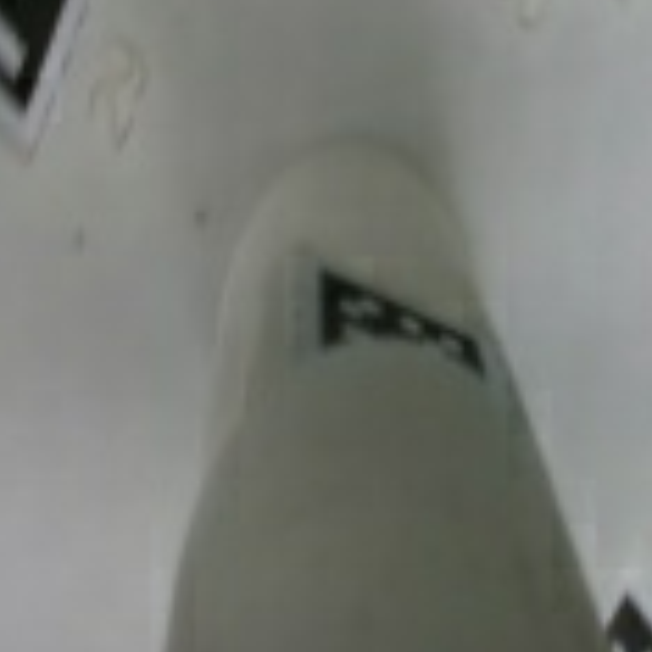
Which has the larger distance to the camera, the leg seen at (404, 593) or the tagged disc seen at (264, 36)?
the tagged disc
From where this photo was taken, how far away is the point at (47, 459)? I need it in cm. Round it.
14 cm
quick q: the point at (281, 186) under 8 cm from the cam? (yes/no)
no
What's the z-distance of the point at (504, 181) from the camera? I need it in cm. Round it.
14 cm
